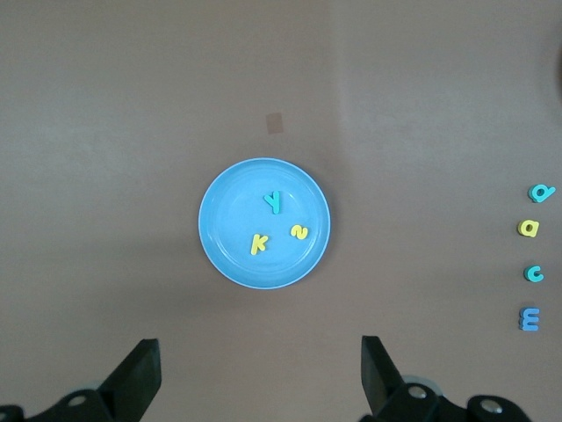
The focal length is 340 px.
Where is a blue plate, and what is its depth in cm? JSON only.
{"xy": [260, 198], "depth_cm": 52.4}
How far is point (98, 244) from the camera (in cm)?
54.8
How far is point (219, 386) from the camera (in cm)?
56.6
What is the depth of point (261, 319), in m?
0.550
